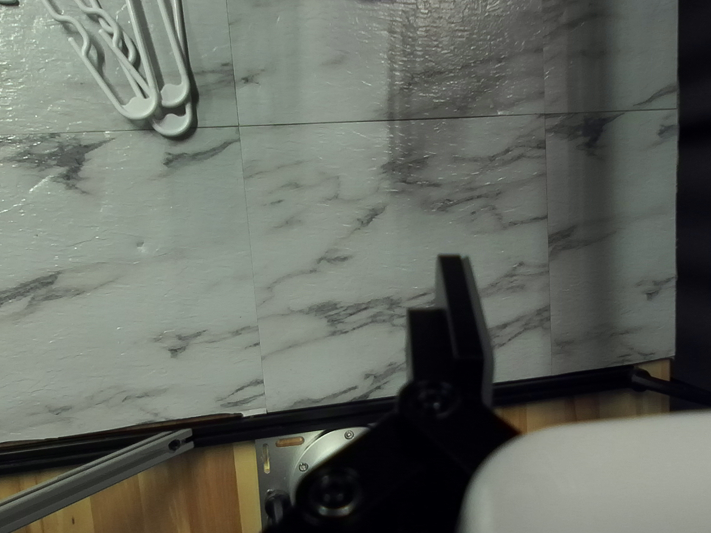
- Tell me how far into the scene point (166, 134) sits, measured from the camera.
- 58.4 cm
- Kindly provide the distance between point (355, 425) and point (246, 291).
- 17.5 cm
- Give the depth of point (334, 300) relative to the camera.
- 63.0 cm
